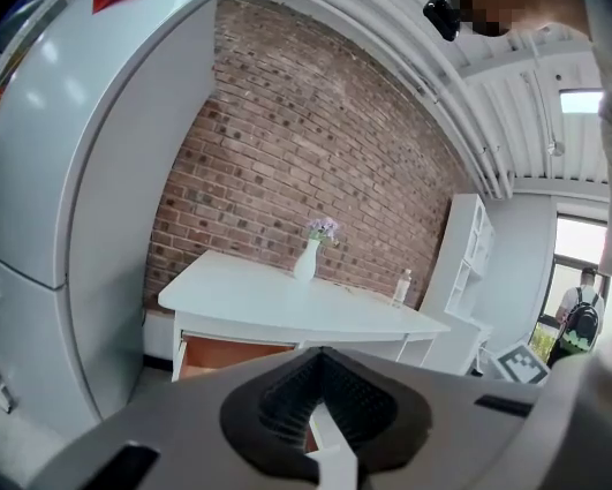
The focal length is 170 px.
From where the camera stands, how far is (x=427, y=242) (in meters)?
1.421

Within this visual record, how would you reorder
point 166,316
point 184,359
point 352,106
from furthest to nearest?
point 352,106 > point 166,316 > point 184,359

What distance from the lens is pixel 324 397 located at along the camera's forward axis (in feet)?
0.276

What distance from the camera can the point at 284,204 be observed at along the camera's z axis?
0.923 metres

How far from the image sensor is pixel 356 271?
115.1cm

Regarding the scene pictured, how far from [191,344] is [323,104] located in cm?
128.9

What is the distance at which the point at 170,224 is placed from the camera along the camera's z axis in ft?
2.399

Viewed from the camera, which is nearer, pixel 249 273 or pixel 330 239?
pixel 249 273

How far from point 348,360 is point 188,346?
453 millimetres

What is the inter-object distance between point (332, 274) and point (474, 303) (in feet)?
7.061

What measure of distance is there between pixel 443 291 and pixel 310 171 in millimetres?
1499

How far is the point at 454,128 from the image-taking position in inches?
49.61

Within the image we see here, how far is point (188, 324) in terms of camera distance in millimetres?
322

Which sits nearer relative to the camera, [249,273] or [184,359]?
[184,359]

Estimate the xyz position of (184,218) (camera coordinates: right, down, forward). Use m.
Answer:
(-0.576, -0.135, 0.755)

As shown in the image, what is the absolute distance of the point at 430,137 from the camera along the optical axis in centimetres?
130.0

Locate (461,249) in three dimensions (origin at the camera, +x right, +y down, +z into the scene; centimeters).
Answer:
(140.1, 0.8, 123.3)

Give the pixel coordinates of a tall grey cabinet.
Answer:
[57,198]
